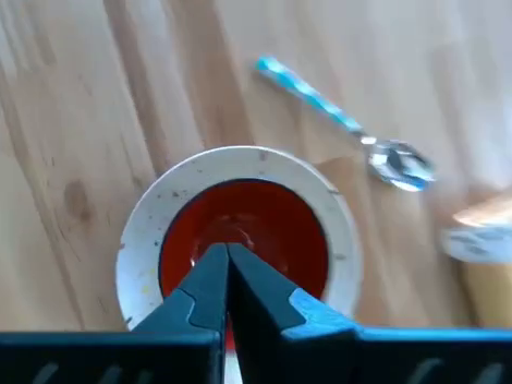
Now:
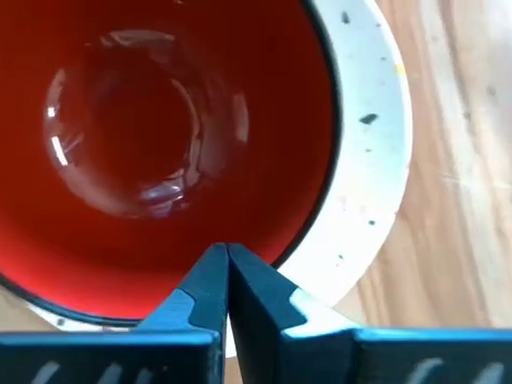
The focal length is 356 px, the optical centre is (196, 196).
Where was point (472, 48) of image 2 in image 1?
[390, 224]
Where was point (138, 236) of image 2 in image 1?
hidden
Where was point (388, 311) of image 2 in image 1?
hidden
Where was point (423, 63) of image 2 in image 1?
[367, 230]
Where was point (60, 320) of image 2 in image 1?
hidden
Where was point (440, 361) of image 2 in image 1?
on the gripper
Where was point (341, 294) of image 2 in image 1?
hidden
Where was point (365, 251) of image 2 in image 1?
hidden
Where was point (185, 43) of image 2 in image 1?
[252, 209]
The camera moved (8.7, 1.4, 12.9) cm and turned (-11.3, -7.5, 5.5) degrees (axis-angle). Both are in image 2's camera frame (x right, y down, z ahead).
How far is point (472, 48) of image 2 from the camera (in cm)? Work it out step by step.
In image 1: (390, 224)
Lens distortion: small
With the camera's turn undone = (390, 224) rotated by (11.3, 7.5, -5.5) degrees = (456, 130)
Shift in y = 130 - 48 = 82 px
Pixels from centre = 130 - 196 = -66 px
Depth = (focal length * move down - pixels from centre * move ahead) / shift = (356 * 1.4 - (-66) * 12.9) / 82 = (498.4 - (-851.4)) / 82 = 1349.8 / 82 = 16.5 cm
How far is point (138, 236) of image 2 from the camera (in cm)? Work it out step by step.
In image 1: hidden, so can't triangulate
Depth ~ 16.6 cm
